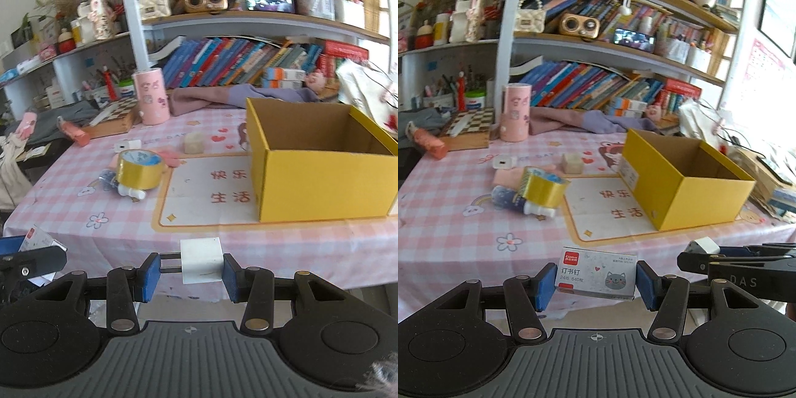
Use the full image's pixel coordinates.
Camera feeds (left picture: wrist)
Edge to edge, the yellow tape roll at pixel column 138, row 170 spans 7.6cm.
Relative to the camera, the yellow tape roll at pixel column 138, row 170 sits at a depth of 35.0cm.
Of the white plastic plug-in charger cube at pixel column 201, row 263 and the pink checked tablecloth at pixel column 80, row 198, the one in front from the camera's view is the white plastic plug-in charger cube.
